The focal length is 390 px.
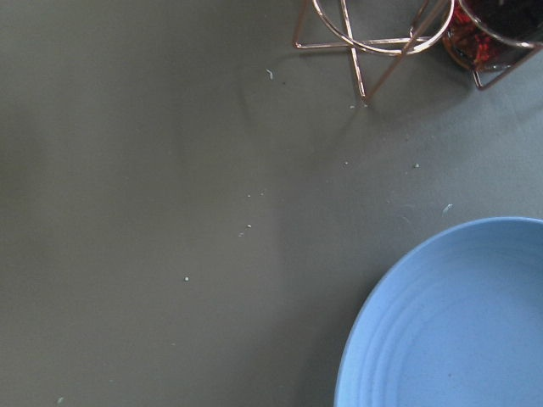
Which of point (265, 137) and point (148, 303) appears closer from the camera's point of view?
point (148, 303)

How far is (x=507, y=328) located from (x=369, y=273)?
0.316 feet

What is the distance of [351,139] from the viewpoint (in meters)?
0.267

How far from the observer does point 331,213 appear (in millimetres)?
255

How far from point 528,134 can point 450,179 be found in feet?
0.238

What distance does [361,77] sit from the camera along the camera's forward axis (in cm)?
27.8

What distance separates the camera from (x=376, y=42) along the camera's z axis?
283 mm

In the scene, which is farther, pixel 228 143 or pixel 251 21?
pixel 251 21

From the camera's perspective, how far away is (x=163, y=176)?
24.7 cm

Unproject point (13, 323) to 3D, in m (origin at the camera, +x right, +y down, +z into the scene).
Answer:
(-0.144, 0.066, 0.220)

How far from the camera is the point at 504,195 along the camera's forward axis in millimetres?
273

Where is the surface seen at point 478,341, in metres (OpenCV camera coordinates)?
(0.131, 0.086, 0.248)

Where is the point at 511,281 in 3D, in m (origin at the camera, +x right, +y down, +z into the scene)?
(0.155, 0.049, 0.255)

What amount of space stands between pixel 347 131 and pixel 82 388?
8.79 inches

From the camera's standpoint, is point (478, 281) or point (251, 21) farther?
point (251, 21)

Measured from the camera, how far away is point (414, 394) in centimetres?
23.5

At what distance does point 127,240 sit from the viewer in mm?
237

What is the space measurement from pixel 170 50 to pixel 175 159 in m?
0.077

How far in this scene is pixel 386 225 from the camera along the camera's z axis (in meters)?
0.258

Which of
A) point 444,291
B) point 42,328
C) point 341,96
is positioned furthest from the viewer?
point 341,96

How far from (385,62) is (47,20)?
232mm

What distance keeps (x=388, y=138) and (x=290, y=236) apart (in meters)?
0.097

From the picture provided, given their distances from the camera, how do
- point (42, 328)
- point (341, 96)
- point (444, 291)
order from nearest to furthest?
point (42, 328) < point (444, 291) < point (341, 96)
